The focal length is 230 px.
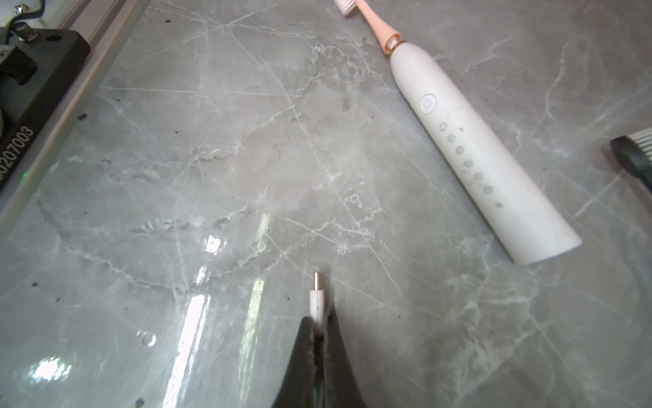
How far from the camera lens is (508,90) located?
0.16 m

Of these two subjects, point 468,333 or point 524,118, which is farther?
point 524,118

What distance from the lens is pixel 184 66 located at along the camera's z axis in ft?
0.53

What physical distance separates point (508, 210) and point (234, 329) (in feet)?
0.43

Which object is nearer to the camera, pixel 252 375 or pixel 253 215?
pixel 252 375

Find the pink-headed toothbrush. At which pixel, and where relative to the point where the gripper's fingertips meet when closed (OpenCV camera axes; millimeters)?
(476, 152), offset (77, -72, 17)

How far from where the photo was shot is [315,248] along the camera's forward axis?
11.3cm

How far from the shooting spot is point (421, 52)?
0.14m

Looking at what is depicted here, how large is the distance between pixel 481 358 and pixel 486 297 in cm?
2.4

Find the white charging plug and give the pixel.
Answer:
(316,300)

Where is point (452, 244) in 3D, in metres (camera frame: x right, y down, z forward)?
(0.067, 0.021, 0.114)

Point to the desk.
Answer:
(177, 177)

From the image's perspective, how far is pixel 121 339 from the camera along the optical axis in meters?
0.10

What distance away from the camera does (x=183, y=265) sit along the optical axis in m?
0.11

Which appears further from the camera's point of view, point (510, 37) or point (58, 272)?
point (510, 37)

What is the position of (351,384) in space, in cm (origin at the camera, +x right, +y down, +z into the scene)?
(0.9, 4.7, 6.2)

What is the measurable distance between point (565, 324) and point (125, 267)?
203mm

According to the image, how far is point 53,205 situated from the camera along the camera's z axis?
120mm

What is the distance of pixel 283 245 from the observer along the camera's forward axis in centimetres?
11.3
